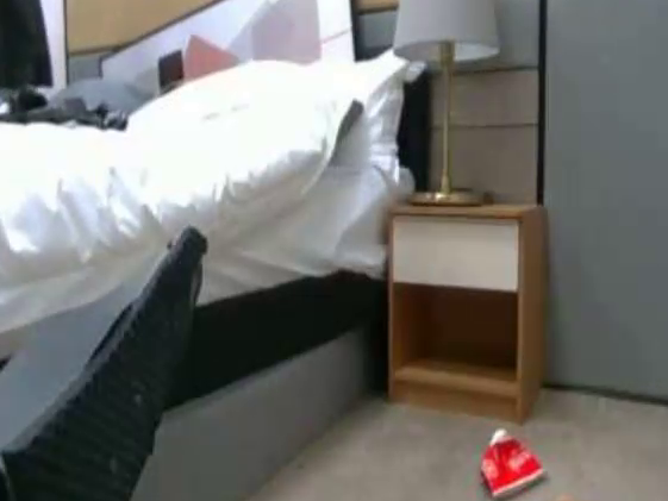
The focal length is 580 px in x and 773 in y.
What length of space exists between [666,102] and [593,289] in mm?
442

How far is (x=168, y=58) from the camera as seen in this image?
2440 millimetres

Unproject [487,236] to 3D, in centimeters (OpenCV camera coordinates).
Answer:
(40.4, -2.8, 148.8)

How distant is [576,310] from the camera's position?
5.489ft

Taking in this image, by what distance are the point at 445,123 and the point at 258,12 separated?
85.7 centimetres

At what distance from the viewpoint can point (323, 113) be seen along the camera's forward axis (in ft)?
4.779

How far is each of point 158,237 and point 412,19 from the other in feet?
3.112

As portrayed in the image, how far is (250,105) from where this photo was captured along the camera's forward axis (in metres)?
1.519

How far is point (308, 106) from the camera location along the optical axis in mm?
1446

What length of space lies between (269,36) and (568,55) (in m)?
1.053

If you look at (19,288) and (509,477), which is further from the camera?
(509,477)

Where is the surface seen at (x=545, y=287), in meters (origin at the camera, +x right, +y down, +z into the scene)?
(0.646, 0.084, 1.702)

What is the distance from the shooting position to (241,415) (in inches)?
47.41

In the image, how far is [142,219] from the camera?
0.936 metres

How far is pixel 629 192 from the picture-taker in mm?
1567

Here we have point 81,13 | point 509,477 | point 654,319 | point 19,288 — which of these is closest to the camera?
point 19,288

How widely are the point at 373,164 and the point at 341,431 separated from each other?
1.834 ft

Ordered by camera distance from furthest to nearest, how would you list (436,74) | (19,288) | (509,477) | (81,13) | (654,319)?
(81,13), (436,74), (654,319), (509,477), (19,288)

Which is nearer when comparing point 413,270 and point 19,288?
point 19,288

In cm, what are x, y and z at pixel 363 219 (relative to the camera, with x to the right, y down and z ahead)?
(8.3, -6.1, 154.9)

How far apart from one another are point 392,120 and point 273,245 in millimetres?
673

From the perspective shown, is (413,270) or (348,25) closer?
(413,270)

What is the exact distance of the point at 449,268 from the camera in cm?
155.3
